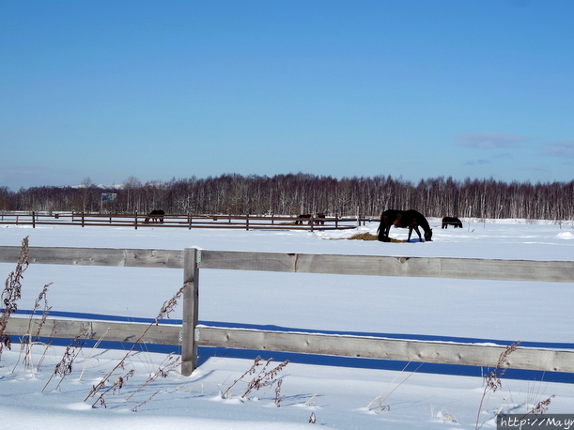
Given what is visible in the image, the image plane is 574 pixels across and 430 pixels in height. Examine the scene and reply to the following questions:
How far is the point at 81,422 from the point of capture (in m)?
2.88

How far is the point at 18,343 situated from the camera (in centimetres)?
505

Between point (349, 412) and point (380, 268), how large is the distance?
1.11 metres

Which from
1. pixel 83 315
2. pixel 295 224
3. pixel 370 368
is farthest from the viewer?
pixel 295 224

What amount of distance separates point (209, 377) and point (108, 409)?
3.85ft

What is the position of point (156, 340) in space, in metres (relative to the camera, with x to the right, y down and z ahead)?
(-1.11, 1.07, 4.36)

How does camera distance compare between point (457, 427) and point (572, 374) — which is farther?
point (572, 374)

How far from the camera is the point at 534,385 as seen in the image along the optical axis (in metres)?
4.42

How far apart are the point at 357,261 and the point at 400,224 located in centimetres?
2171

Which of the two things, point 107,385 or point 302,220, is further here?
point 302,220

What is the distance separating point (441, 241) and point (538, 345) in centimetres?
2000

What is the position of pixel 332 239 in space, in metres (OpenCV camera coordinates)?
(2.29, 1.27, 25.90)

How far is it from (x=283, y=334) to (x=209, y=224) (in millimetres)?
34447

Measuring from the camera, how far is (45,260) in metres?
4.53

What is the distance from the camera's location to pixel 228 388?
3.68 m

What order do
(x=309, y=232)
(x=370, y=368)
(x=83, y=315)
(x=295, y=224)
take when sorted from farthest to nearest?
(x=295, y=224) > (x=309, y=232) > (x=83, y=315) > (x=370, y=368)

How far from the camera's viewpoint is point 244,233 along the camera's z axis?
3084 cm

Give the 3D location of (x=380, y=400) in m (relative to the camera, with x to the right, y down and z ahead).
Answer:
(0.67, 1.34, 3.68)

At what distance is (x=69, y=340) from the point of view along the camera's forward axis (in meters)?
5.56

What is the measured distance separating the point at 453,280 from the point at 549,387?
7.81m

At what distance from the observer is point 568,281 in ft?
12.7

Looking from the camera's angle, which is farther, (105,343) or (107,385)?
(105,343)

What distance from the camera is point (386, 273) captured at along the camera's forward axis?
399 centimetres
